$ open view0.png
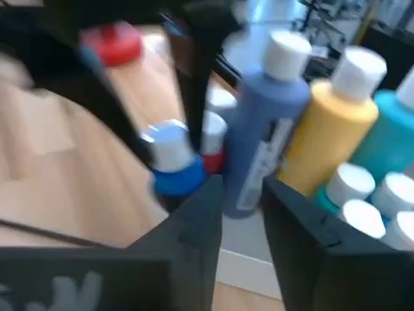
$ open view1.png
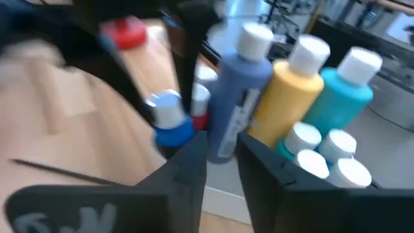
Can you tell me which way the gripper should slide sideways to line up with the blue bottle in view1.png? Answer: Right
